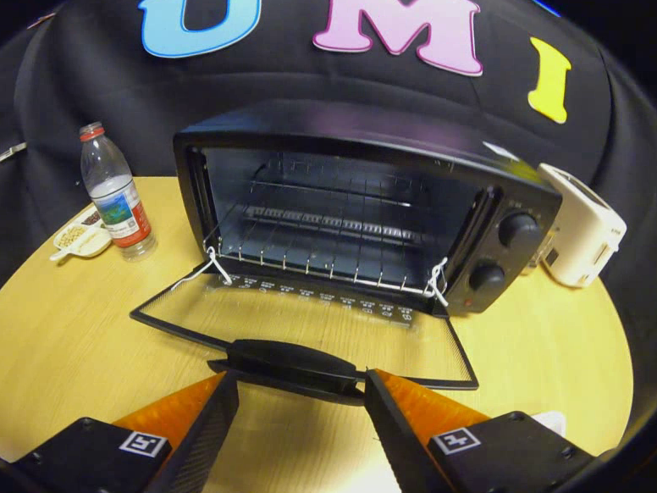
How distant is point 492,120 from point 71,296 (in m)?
0.846

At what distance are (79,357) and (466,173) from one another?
0.433 m

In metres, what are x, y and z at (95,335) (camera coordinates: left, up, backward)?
(0.274, -0.115, -0.225)

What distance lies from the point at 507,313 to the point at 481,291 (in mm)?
142

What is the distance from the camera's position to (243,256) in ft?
0.988

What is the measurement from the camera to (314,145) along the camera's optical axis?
0.563 ft

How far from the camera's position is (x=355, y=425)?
0.197 m

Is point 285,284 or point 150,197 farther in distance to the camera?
point 150,197

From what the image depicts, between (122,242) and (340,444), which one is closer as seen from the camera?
(340,444)

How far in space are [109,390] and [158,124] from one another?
0.599 meters

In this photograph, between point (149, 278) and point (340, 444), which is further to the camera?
point (149, 278)

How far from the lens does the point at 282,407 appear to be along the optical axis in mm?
207

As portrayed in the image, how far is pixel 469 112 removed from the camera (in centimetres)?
46.6

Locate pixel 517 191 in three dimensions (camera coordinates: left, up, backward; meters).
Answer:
(-0.141, 0.049, -0.168)

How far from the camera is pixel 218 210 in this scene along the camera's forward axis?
266 mm

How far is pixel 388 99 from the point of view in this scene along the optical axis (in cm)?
46.8

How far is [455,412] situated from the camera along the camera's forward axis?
0.086 meters

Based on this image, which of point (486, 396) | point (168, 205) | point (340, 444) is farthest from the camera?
point (168, 205)

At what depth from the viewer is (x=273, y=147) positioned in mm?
176

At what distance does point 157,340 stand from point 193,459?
233 millimetres

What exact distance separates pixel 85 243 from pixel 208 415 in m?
0.420

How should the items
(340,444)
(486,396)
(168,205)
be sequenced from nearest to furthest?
(340,444) → (486,396) → (168,205)

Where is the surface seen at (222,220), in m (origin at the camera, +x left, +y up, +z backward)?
(0.112, 0.033, -0.280)
